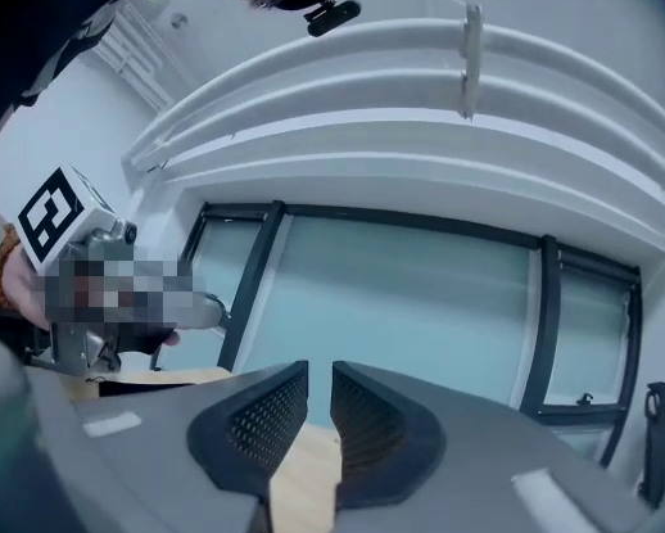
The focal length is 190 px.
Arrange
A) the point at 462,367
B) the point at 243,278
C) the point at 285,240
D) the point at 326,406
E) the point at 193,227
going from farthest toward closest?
1. the point at 193,227
2. the point at 285,240
3. the point at 243,278
4. the point at 326,406
5. the point at 462,367

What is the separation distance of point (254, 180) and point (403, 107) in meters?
0.893

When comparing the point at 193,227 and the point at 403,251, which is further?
the point at 193,227

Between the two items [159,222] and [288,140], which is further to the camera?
[159,222]

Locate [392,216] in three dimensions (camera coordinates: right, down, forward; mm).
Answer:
(333, -278, 1042)

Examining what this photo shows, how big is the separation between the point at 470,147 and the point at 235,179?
1365 millimetres

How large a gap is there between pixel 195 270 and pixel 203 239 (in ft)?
1.003

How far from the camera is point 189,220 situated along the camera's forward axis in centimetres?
149.0

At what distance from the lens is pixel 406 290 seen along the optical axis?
3.193 ft

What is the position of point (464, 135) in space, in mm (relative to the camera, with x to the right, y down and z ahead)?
(570, -561, 658)

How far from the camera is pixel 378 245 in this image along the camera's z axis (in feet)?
3.630

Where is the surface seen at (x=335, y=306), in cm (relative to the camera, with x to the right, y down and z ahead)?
(1.8, 22.1, 105.9)

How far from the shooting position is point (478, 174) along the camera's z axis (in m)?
0.700

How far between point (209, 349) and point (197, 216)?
1200 mm

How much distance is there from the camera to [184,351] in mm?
1260

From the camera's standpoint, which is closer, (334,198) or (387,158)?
(387,158)

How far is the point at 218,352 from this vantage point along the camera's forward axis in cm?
114.4

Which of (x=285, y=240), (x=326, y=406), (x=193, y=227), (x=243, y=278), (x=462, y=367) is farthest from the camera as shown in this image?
(x=193, y=227)

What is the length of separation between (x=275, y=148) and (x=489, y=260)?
1.325 m

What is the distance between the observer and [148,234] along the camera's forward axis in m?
1.449

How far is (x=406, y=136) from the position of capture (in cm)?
76.2

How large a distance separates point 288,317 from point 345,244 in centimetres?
56.4

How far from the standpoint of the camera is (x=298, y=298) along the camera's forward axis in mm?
1143
